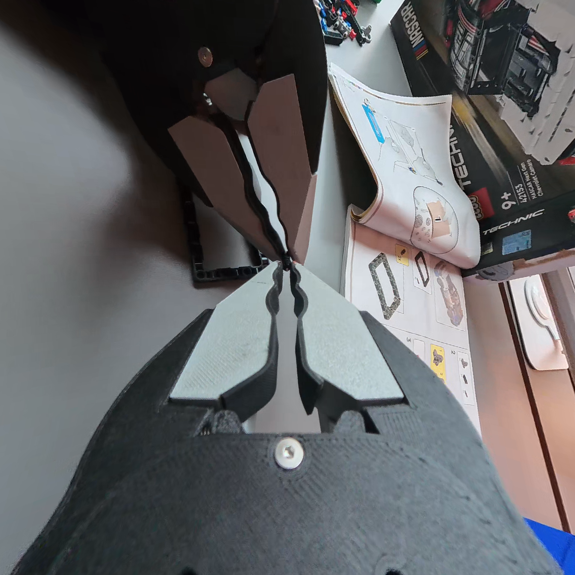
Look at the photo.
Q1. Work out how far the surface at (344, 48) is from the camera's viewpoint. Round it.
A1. 0.32 m

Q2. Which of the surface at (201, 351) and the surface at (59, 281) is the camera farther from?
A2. The surface at (59, 281)

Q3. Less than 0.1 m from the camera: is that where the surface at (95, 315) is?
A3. No

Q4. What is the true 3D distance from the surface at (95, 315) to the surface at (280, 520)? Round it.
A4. 0.15 m

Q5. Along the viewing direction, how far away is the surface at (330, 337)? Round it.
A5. 0.08 m

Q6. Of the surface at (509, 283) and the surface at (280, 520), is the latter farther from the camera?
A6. No

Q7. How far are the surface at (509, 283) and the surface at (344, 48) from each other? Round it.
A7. 0.43 m

